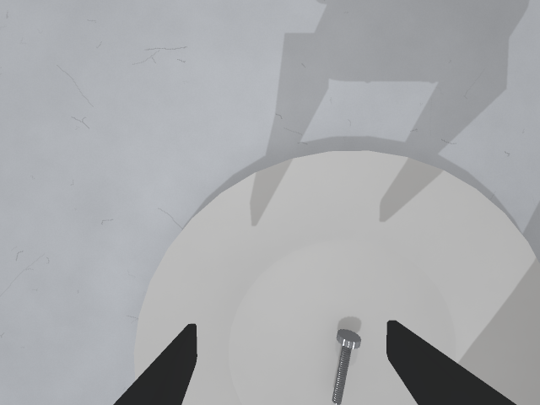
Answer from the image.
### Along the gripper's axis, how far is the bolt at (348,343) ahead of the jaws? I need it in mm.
around 56 mm

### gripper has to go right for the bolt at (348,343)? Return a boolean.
true

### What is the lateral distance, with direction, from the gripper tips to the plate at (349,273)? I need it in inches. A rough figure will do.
2 in right

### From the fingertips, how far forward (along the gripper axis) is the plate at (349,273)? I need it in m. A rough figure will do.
around 0.07 m

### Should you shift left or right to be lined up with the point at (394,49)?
right

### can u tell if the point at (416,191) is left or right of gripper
right

